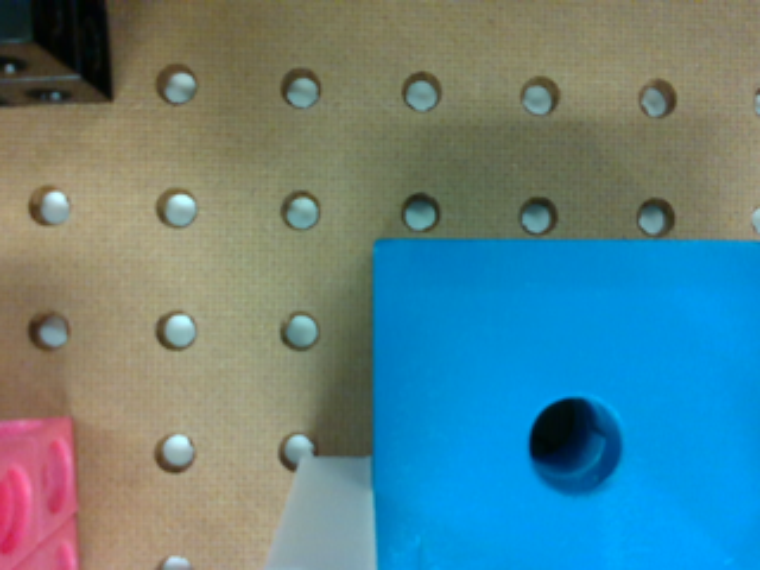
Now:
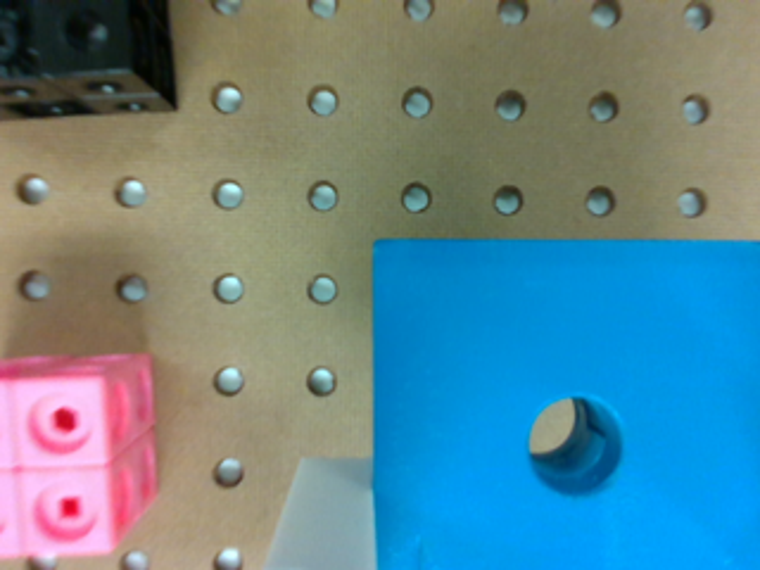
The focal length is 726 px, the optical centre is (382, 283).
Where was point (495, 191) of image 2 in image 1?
[521, 204]
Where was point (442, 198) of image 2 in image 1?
[454, 213]
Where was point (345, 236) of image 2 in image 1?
[329, 262]
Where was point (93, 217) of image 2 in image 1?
[0, 238]
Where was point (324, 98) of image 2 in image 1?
[302, 86]
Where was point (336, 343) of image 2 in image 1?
[317, 401]
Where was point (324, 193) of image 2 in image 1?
[302, 207]
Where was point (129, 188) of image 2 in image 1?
[49, 201]
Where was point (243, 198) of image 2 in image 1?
[197, 213]
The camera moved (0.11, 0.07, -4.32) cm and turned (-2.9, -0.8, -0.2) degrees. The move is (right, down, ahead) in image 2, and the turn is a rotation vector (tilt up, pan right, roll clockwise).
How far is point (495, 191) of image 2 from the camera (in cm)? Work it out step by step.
In image 1: (521, 204)
Lens distortion: small
Without the rotation = (521, 204) rotated by (2.9, 0.8, 0.2) degrees = (533, 167)
Parallax in x = 533 - 495 = 38 px
Pixels from centre = 533 - 382 = 151 px
Depth = (focal length * move right - pixels from centre * move ahead) / parallax = (726 * 0.11 - 151 * (-4.32)) / 38 = (79.86 - (-652.32)) / 38 = 732.18 / 38 = 19.3 cm
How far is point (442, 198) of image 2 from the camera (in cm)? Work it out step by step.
In image 1: (454, 213)
Lens distortion: small
Without the rotation = (454, 213) rotated by (2.9, 0.8, 0.2) degrees = (465, 176)
Parallax in x = 465 - 442 = 23 px
Pixels from centre = 465 - 382 = 83 px
Depth = (focal length * move right - pixels from centre * move ahead) / parallax = (726 * 0.11 - 83 * (-4.32)) / 23 = (79.86 - (-358.56)) / 23 = 438.42 / 23 = 19.1 cm
